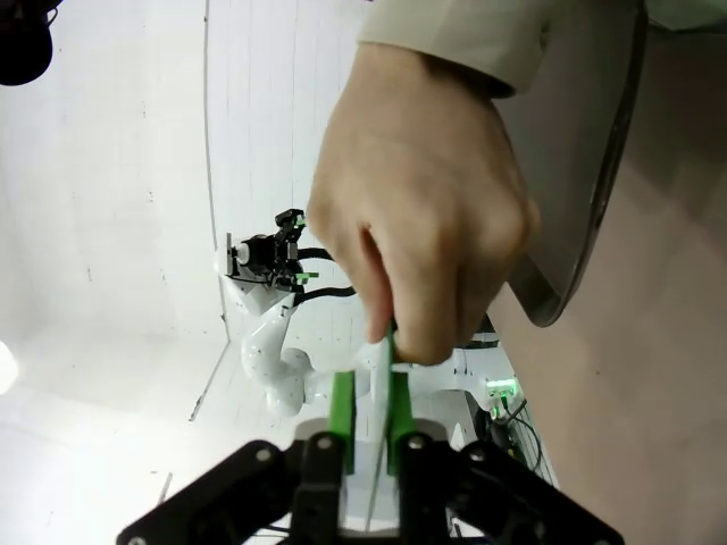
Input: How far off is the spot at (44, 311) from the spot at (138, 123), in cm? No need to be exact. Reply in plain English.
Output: The straight-line distance between the spot at (138, 123) and the spot at (44, 311) is 261 centimeters.
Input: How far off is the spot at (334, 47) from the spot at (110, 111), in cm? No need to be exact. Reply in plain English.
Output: The straight-line distance between the spot at (110, 111) and the spot at (334, 47) is 196 centimeters.
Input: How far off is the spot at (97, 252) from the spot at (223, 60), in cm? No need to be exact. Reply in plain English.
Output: The straight-line distance between the spot at (223, 60) and the spot at (97, 252) is 221 centimeters.
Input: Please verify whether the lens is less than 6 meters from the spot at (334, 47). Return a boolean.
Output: True
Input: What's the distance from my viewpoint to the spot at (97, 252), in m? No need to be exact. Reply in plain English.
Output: The distance from the camera to the spot at (97, 252) is 3.40 meters.
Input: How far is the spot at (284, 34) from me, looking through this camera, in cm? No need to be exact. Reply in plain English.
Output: Relative to the camera, the spot at (284, 34) sits at a depth of 260 centimeters.
